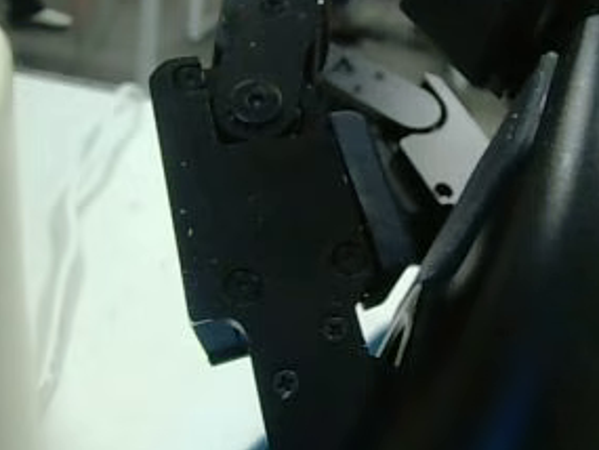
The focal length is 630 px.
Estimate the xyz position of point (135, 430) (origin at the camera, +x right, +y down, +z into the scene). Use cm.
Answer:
(-6.8, 8.6, 29.3)

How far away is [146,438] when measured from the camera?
11.44 inches

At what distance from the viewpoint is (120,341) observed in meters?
0.339

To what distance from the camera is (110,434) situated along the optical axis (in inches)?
11.43

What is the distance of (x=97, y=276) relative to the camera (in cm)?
38.1

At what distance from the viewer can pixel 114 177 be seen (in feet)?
1.576

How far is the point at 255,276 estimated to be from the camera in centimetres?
7.9

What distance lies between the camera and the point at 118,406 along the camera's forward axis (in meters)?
0.303

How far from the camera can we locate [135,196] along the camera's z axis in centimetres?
46.2

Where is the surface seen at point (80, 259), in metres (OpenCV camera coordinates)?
(-0.123, 0.019, 0.391)

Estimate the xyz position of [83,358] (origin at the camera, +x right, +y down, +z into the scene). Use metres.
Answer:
(-0.100, 0.061, 0.324)

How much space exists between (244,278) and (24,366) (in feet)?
0.493

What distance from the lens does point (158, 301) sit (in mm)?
371
